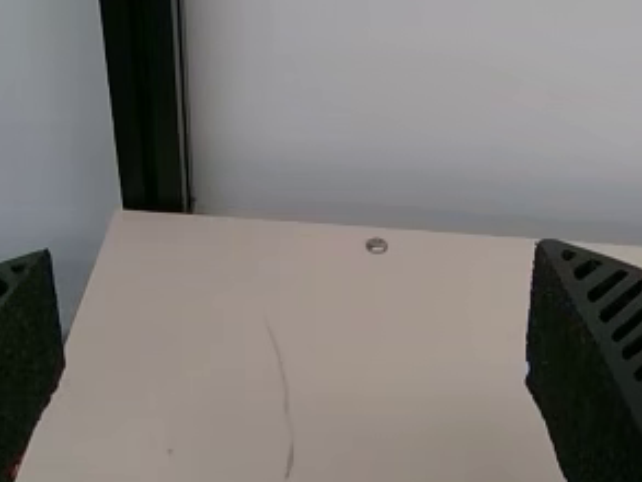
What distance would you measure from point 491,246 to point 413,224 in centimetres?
7.5

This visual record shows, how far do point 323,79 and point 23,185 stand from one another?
22.9cm

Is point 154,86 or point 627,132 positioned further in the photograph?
point 627,132

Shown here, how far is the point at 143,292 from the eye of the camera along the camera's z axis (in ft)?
1.63

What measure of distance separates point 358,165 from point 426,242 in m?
0.07

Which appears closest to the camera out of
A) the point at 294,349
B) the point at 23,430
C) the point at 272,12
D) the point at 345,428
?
the point at 23,430

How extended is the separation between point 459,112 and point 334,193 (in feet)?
0.34

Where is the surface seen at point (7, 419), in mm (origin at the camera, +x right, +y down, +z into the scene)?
(-43, 24, 117)

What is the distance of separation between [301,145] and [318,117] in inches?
0.98

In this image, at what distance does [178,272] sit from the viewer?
1.676 ft

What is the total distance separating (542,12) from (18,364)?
0.45 metres

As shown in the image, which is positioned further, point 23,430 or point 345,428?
point 345,428

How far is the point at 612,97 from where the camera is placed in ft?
1.77

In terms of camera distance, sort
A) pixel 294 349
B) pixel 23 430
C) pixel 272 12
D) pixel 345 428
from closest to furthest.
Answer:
pixel 23 430
pixel 345 428
pixel 294 349
pixel 272 12

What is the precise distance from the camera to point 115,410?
0.43m

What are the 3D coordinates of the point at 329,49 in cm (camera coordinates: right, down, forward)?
(0.6, -11.7, 52.7)

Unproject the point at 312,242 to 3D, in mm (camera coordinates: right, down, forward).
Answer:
(-5, 1, 540)

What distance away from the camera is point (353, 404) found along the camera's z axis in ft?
1.45

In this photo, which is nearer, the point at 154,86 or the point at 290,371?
the point at 290,371

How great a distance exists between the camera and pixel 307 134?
0.57m

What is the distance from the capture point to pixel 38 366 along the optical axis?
0.13 meters

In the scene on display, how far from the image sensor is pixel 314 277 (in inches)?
20.24

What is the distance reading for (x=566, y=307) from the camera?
115mm
